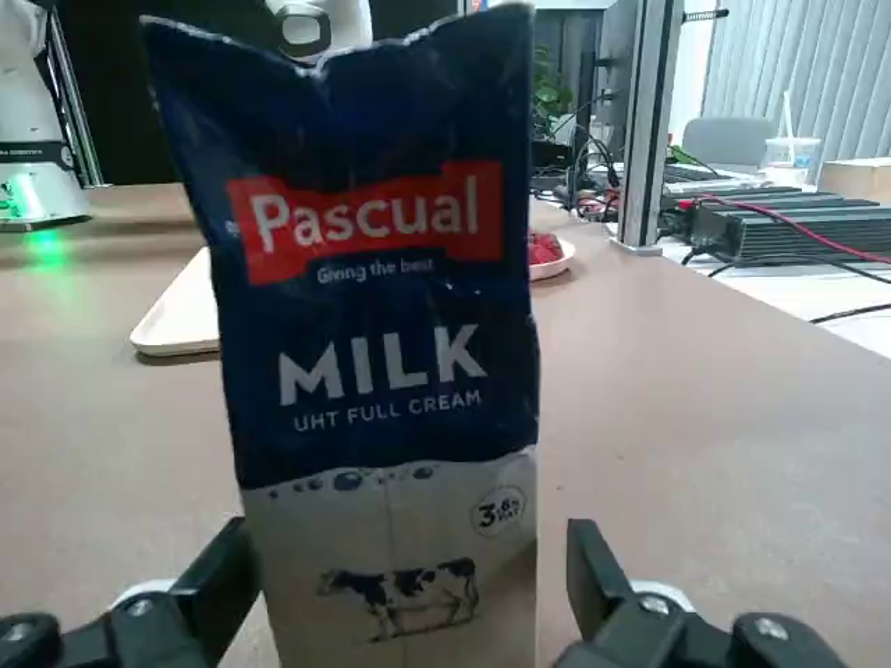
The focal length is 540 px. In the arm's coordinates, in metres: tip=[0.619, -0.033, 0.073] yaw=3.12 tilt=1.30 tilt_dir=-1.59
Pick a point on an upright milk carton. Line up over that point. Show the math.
Upright milk carton: pixel (376, 348)
Where the gripper would land: below the image
Gap right in the image ≈ -0.006 m
Gap up in the image ≈ -0.020 m (as if seen from straight overhead; perspective puts the point's pixel above the landing spot)
Image right, in the arm's axes = (cos(yaw), sin(yaw)) = (cos(3.12), sin(3.12)) = (-1.000, 0.022)
Image up, in the arm's axes = (-sin(yaw), cos(yaw)) = (-0.022, -1.000)
Move = gap right × image right + gap up × image up = -0.006 × (-1.000, 0.022) + (-0.020) × (-0.022, -1.000) = (0.006, 0.020) m
Goal = tip + move = (0.619, -0.033) + (0.006, 0.020) = (0.625, -0.013) m
Length of the move = √(0.006² + 0.020²) = 0.021 m
Lined up already (within 0.02 m)? 0.021 ≥ 0.02, so no
